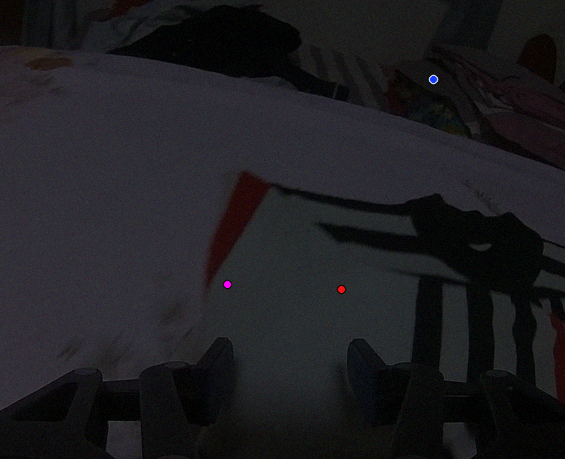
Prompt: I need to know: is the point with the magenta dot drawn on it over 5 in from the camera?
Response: Yes.

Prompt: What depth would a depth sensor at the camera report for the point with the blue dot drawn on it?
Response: 46.3 in.

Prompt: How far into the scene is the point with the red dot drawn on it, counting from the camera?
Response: 9.8 in.

